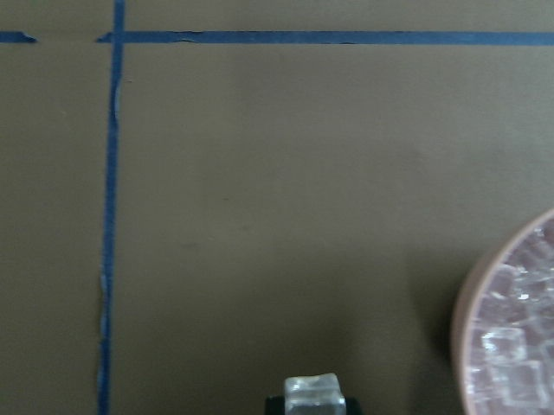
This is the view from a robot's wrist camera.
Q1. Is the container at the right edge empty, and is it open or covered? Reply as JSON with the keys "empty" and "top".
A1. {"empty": false, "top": "open"}

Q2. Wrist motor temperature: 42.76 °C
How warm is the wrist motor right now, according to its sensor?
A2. The wrist motor reads 42.76 °C.

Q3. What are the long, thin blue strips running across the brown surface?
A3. They look like strips of blue tape stuck to the surface.

Q4. Looking at this photo, what's the depth of the ice cube @ (313, 386)?
A4. 15.9cm.

Q5. How far apart are the ice cube @ (313, 386) and the surface at (518, 97) in real space, point to point?
A5. 27.5cm.

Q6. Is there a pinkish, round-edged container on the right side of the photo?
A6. Yes, a pinkish container with a curved rim is partly in view on the right.

Q7. Compute the depth of the surface at (111, 280) in camera coordinates.
A7. 33.8cm.

